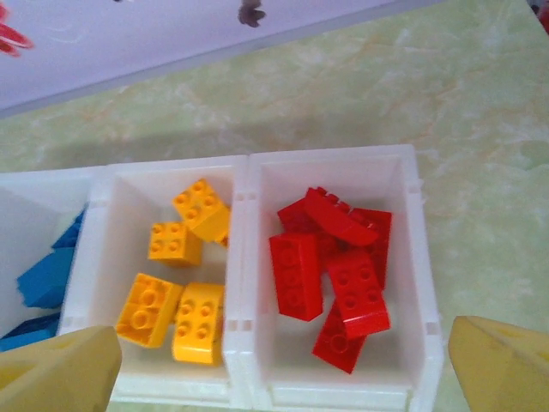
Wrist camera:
Measured sideways from the fingers, the position of the red legos at (354, 287) is 0.054 m to the right.
Along the camera's viewing axis, the red legos at (354, 287) is 0.240 m out.
